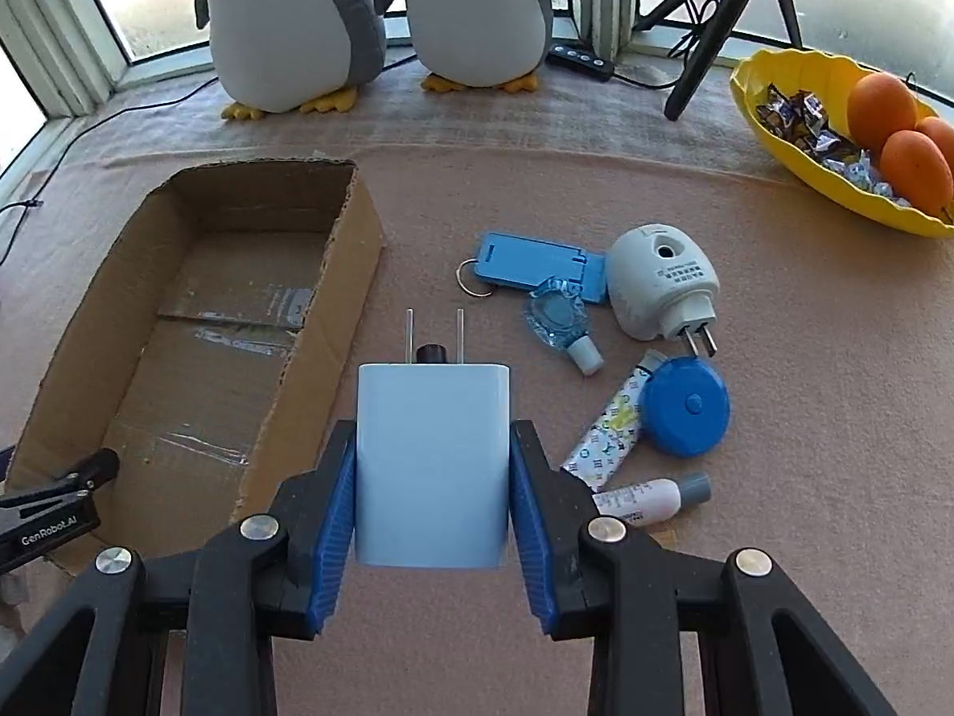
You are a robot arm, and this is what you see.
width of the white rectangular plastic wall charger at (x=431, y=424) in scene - 3 cm
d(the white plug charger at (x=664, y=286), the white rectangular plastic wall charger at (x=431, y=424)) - 15 cm
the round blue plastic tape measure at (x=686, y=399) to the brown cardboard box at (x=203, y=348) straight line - 28 cm
